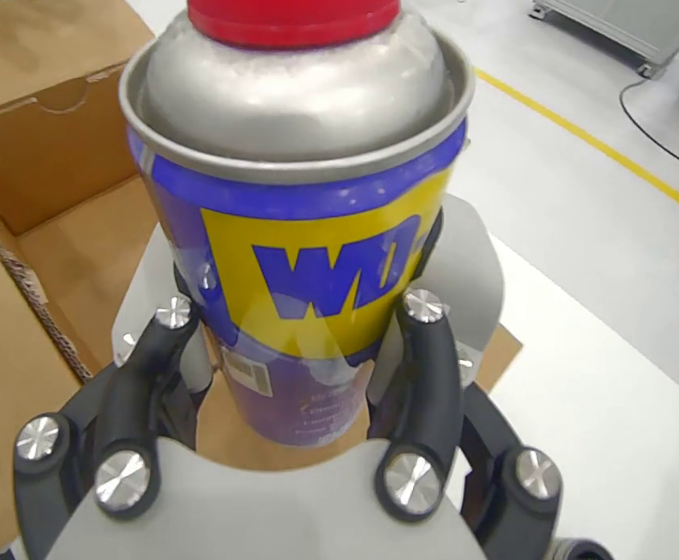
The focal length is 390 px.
[request] Who is nearer to the camera, the spot at (525, 30) or the spray can near (297, 185)?
[reply] The spray can near (297, 185)
[request] In this picture, how far from the camera is the spot at (373, 465) in centimeters? Round it.
[reply] 7 centimeters
[request] Say how much deeper the spot at (100, 103) sits than the spot at (314, 332). In centimeters, please. Round it.
[reply] 25 centimeters
[request] I want to know how far the spot at (372, 457) is from the camera. In centimeters, please. Round it.
[reply] 7 centimeters
